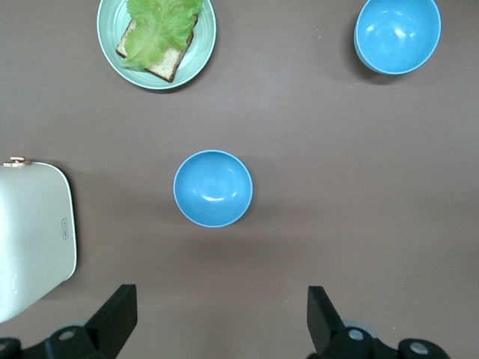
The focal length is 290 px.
Input: In a sideways sweep starting at the far right edge of the camera view, does the gripper line up with the toaster before or after its current spot?
Output: after
Input: Sweeping left in the camera image, does the gripper travel away from or toward the toaster?
Output: toward
